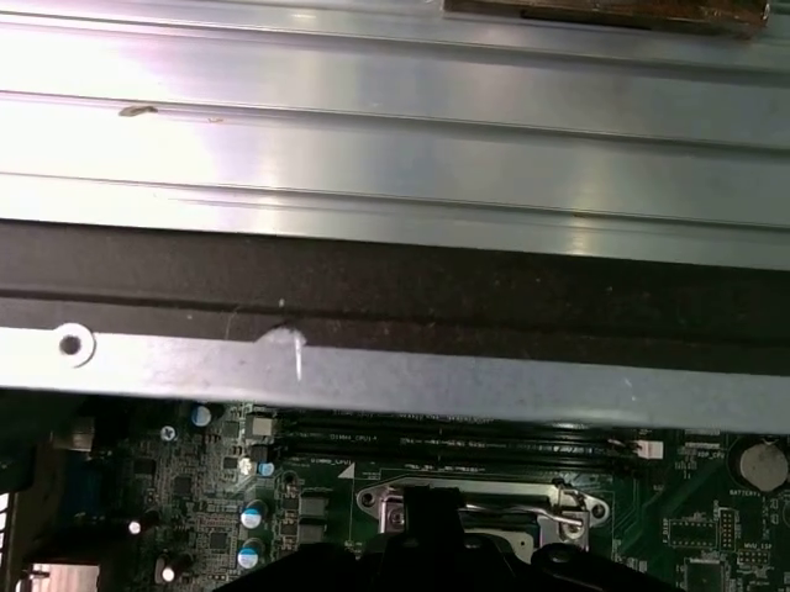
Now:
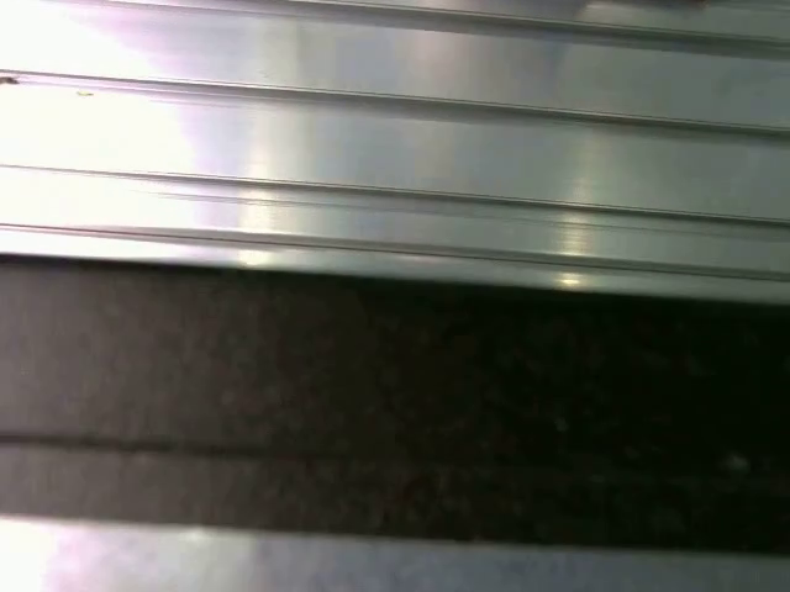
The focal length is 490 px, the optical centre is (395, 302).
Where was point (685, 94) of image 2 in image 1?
[733, 121]
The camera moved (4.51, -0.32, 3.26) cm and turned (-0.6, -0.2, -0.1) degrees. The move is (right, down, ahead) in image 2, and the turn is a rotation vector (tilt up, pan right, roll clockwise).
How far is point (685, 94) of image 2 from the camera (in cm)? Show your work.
In image 1: (733, 121)
Lens distortion: small
With the camera's turn undone = (733, 121) rotated by (0.6, 0.2, 0.1) degrees = (737, 115)
Shift in x = 737 - 685 = 52 px
Pixels from centre = 737 - 395 = 342 px
Depth = (focal length * move right - pixels from centre * move ahead) / shift = (490 * 4.51 - 342 * 3.26) / 52 = (2209.9 - 1114.92) / 52 = 1094.98 / 52 = 21.1 cm
